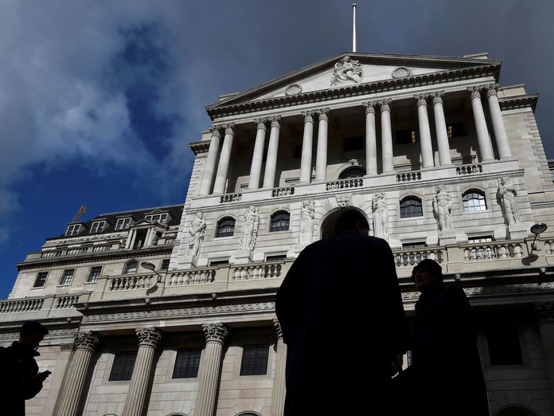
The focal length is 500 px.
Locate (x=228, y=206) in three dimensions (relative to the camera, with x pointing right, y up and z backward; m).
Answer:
(-3.34, 0.14, -33.84)

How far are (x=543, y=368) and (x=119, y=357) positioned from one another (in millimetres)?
20012

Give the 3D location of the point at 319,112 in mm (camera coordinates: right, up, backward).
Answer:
(3160, 7072, -37032)

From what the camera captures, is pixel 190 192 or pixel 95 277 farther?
pixel 95 277

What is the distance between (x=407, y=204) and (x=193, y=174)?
1749 centimetres

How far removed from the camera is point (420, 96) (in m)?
35.2

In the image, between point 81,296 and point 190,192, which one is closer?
point 81,296

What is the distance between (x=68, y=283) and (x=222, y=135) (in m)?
25.6

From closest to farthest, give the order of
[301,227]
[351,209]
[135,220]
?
[351,209] → [301,227] → [135,220]

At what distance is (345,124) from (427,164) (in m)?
8.91

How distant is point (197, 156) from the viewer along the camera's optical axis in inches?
1644

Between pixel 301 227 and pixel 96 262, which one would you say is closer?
pixel 301 227

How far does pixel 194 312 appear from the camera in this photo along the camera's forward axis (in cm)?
2501

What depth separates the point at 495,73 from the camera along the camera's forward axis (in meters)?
34.8

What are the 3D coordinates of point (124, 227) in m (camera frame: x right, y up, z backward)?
(-18.85, -2.41, -61.35)

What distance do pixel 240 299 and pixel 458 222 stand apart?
1326cm

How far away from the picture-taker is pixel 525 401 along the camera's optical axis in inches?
777

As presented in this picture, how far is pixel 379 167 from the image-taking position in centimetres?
3513

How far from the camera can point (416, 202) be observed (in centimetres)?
3032

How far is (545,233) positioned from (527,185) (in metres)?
5.03

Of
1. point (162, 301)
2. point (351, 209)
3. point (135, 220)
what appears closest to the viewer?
point (351, 209)

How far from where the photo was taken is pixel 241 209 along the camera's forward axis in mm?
33478

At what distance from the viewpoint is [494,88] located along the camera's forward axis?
112ft
